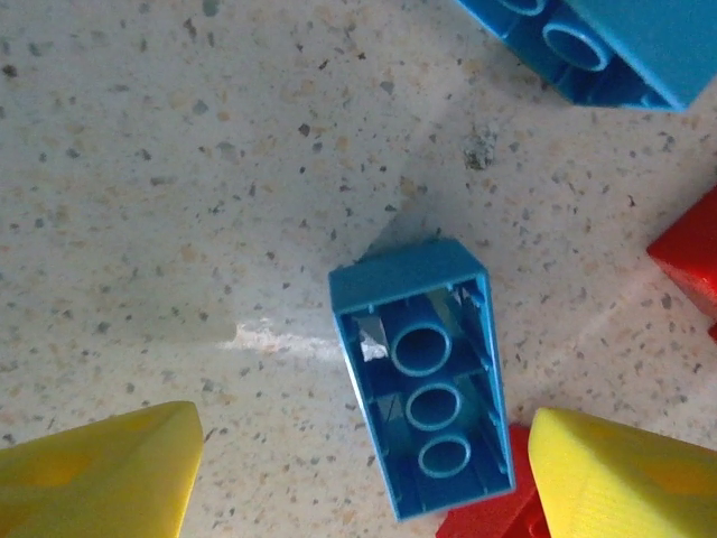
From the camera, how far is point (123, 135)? 0.090 metres
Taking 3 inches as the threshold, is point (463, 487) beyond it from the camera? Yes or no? Yes
